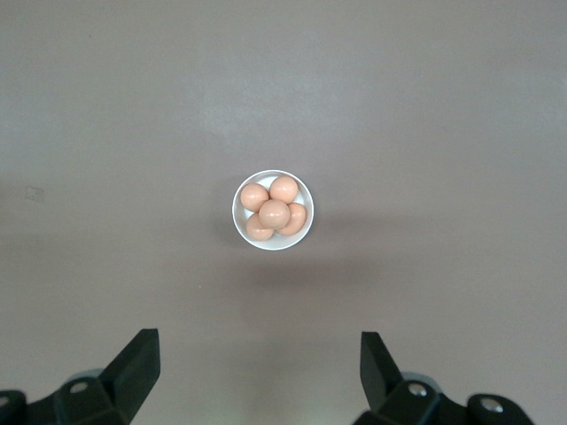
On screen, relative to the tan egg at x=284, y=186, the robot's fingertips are lower.
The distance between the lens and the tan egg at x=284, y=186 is 19.4 in.
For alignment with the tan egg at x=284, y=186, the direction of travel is right.
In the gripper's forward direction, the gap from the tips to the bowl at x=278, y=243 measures 14.0 in.
